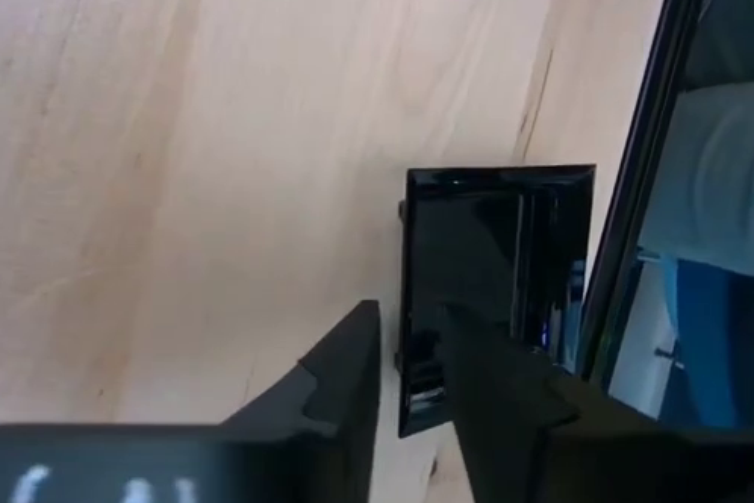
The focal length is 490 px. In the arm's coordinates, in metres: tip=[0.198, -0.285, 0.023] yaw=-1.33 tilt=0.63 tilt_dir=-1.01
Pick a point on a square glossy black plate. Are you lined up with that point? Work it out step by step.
Square glossy black plate: at (494, 253)
Where the gripper would land if lowered vertically: (413, 325)
Gap right in the image ~ 0.019 m
Gap up in the image ~ 0.015 m
Image right, in the arm's axes = (cos(yaw), sin(yaw)) = (cos(-1.33), sin(-1.33)) = (0.238, -0.971)
Image up, in the arm's axes = (-sin(yaw), cos(yaw)) = (0.971, 0.238)
Move = gap right * image right + gap up * image up = 0.019 * (0.238, -0.971) + 0.015 * (0.971, 0.238) = (0.019, -0.015) m
Target = tip + move = (0.198, -0.285) + (0.019, -0.015) = (0.217, -0.300) m
Distance to move = sqrt(0.019**2 + (-0.015)**2) = 0.024 m
Lined up (within 0.02 m)? 0.024 >= 0.02, so no
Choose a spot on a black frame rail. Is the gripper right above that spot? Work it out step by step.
Black frame rail: at (644, 162)
Where the gripper would land if lowered vertically: (413, 325)
Gap right in the image ~ 0.106 m
Gap up in the image ~ 0.036 m
Image right, in the arm's axes = (cos(yaw), sin(yaw)) = (cos(-1.33), sin(-1.33)) = (0.238, -0.971)
Image up, in the arm's axes = (-sin(yaw), cos(yaw)) = (0.971, 0.238)
Move = gap right * image right + gap up * image up = 0.106 * (0.238, -0.971) + 0.036 * (0.971, 0.238) = (0.060, -0.094) m
Target = tip + move = (0.198, -0.285) + (0.060, -0.094) = (0.258, -0.379) m
Distance to move = sqrt(0.060**2 + (-0.094)**2) = 0.112 m
Lined up (within 0.02 m)? 0.112 >= 0.02, so no
